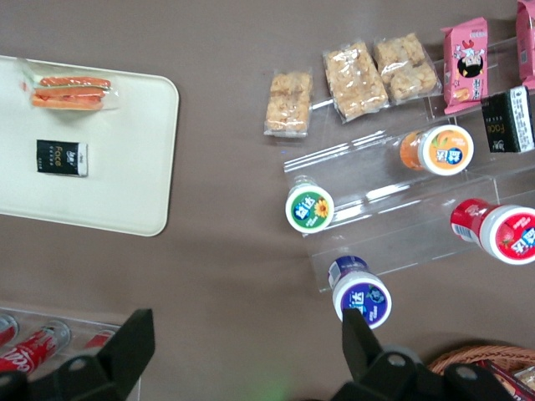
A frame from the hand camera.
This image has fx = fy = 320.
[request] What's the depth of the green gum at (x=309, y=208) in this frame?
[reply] 36.4 centimetres from the camera.
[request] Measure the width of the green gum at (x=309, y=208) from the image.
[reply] Around 5.5 centimetres across.
